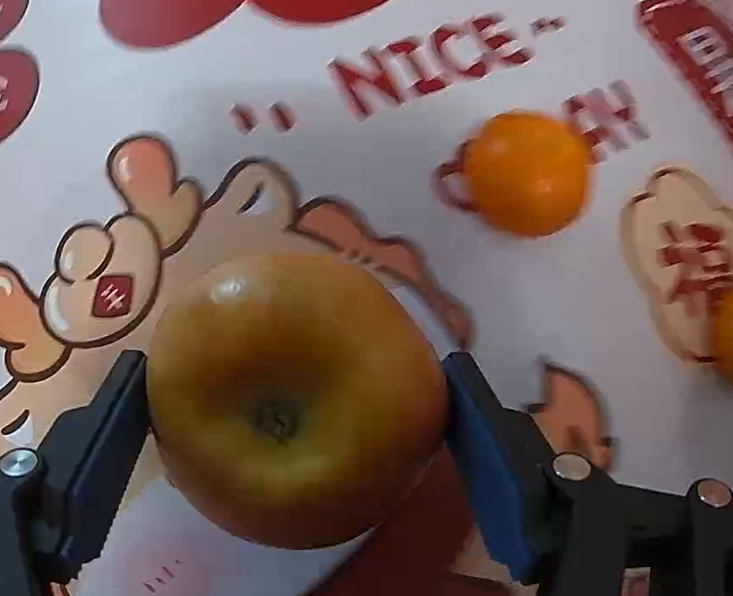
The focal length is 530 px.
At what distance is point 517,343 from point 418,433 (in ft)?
0.297

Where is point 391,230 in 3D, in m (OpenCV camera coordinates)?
(0.009, -0.023, 0.183)

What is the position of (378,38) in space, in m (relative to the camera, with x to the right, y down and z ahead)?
(0.008, -0.111, 0.208)

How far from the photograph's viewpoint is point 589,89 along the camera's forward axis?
8.34 inches

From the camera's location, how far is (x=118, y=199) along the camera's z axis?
6.92 inches

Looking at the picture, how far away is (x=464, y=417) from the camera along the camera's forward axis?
4.04 inches

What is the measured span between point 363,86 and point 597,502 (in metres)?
0.176

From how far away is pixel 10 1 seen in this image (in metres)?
0.200

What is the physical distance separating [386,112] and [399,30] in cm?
4.8

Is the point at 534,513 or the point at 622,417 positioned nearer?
the point at 534,513

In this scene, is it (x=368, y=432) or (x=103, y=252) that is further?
(x=103, y=252)

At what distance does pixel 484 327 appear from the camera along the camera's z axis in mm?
176

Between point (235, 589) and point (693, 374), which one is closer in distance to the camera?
point (235, 589)

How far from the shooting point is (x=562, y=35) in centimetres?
22.1

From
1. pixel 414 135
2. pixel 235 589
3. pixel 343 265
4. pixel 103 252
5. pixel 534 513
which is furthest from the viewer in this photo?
pixel 414 135

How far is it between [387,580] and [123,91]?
0.210 metres

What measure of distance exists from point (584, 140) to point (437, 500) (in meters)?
0.153

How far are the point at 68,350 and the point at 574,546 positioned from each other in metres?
0.162

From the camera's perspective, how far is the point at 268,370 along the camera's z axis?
0.090 metres

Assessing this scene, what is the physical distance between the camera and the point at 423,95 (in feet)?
0.658

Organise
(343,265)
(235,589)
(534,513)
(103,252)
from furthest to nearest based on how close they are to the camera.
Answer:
(103,252) → (235,589) → (343,265) → (534,513)

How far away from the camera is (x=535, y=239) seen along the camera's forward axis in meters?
0.187

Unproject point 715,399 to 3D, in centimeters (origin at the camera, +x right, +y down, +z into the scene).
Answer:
(14.3, 4.6, 17.7)
